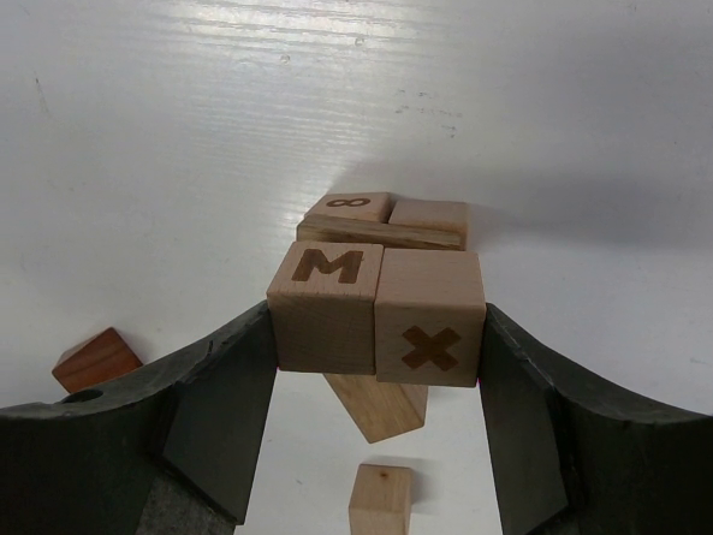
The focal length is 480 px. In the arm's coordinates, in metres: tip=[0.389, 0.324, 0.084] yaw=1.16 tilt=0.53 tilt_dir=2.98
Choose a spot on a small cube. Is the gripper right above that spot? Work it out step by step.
Small cube: pixel (380, 500)
Spot straight below the gripper: (377, 313)
Error right in the image ≈ -0.011 m
Error up in the image ≈ -0.136 m
Image right, in the arm's axes = (cos(yaw), sin(yaw)) = (cos(1.16), sin(1.16)) = (0.399, 0.917)
Image up, in the arm's axes = (-sin(yaw), cos(yaw)) = (-0.917, 0.399)
Move = error right × image right + error up × image up = -0.011 × (0.399, 0.917) + (-0.136) × (-0.917, 0.399) = (0.120, -0.064) m
New position = tip + move = (0.389, 0.324) + (0.120, -0.064) = (0.509, 0.260) m
Length of the move = √(0.120² + (-0.064)²) = 0.136 m
Lined up (within 0.02 m)? 0.136 ≥ 0.02, so no
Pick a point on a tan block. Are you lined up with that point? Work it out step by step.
Tan block: pixel (428, 305)
Spot straight below the gripper: (377, 313)
Error right in the image ≈ 0.017 m
Error up in the image ≈ 0.012 m
Image right, in the arm's axes = (cos(yaw), sin(yaw)) = (cos(1.16), sin(1.16)) = (0.399, 0.917)
Image up, in the arm's axes = (-sin(yaw), cos(yaw)) = (-0.917, 0.399)
Move = error right × image right + error up × image up = 0.017 × (0.399, 0.917) + 0.012 × (-0.917, 0.399) = (-0.004, 0.020) m
New position = tip + move = (0.389, 0.324) + (-0.004, 0.020) = (0.385, 0.344) m
Length of the move = √((-0.004)² + 0.020²) = 0.02040 m
Lined up (within 0.02 m)? 0.02040 ≥ 0.02, so no
